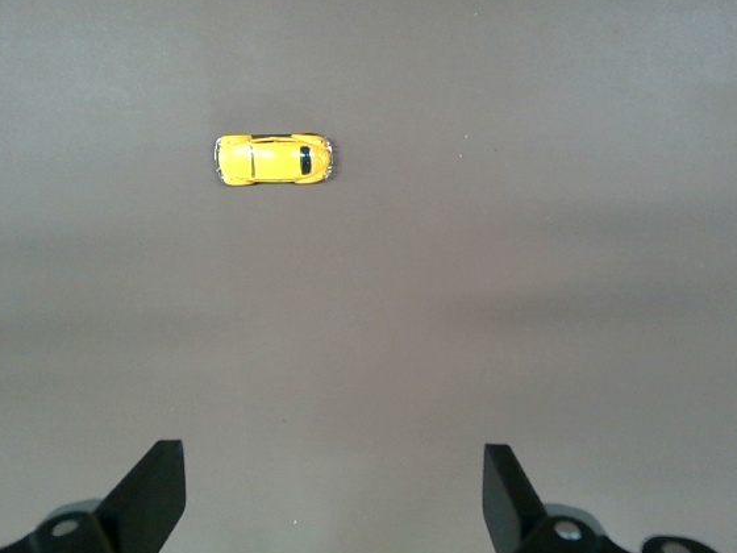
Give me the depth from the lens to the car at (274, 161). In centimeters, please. 46.7
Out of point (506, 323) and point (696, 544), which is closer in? point (696, 544)
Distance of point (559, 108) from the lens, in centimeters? 48.1
